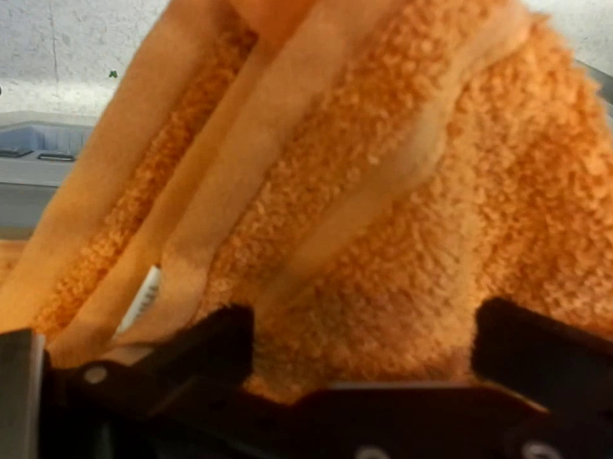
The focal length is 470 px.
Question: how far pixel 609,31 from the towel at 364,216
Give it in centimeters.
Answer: Roughly 83.6 centimeters.

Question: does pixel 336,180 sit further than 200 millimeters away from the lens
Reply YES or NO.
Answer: NO.

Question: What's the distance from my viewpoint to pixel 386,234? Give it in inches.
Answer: Roughly 4.4 inches.

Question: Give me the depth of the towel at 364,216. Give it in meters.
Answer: Roughly 0.110 meters.

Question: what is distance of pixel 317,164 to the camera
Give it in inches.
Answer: Roughly 4.2 inches.

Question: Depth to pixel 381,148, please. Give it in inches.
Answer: Roughly 4.1 inches.

